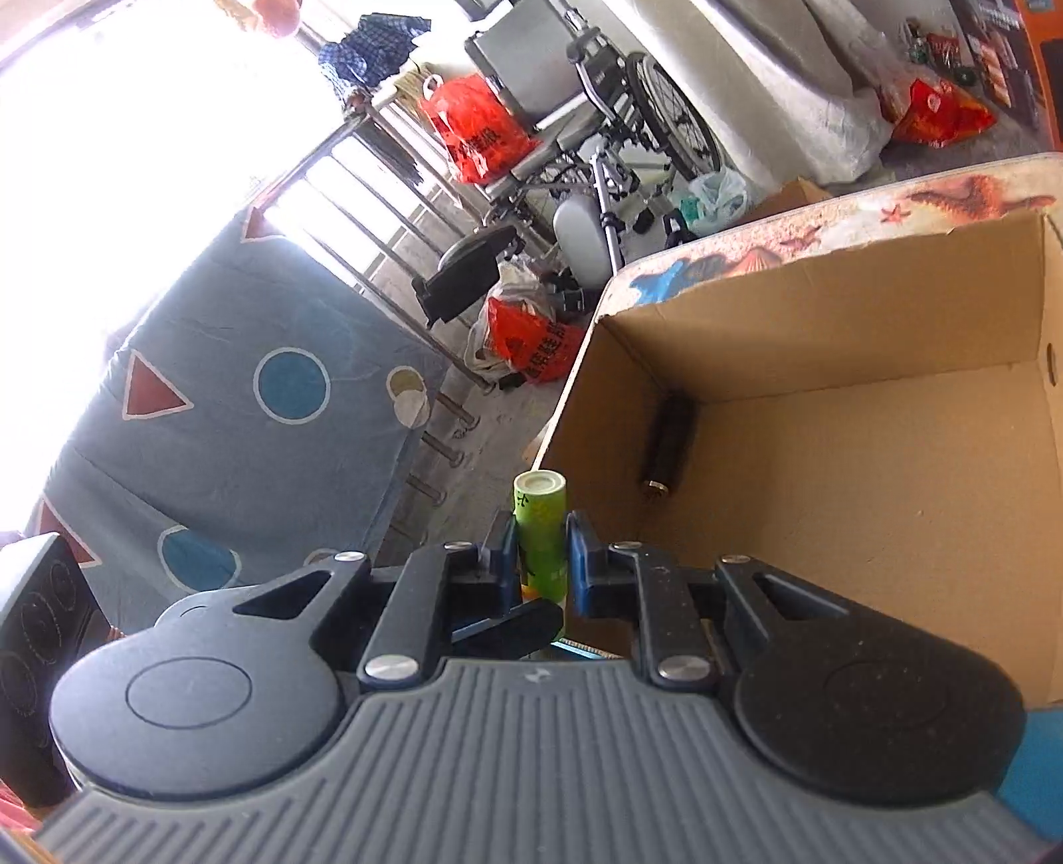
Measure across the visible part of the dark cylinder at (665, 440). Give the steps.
True size ≈ 3.4 cm
Opposite edges: (649, 435), (688, 448)
Apparent size = sqrt((688 - 649)^2 + (448 - 435)^2) = 41 px
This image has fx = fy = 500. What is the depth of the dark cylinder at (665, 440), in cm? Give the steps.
Distance = focal length * true size / apparent size = 500 * 3.4 / 41 = 41.5 cm
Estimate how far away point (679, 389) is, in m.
0.40
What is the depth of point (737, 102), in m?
0.99
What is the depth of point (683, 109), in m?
1.35
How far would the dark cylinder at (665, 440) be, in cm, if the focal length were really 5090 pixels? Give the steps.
Distance = focal length * true size / apparent size = 5090 * 3.4 / 41 = 422.1 cm
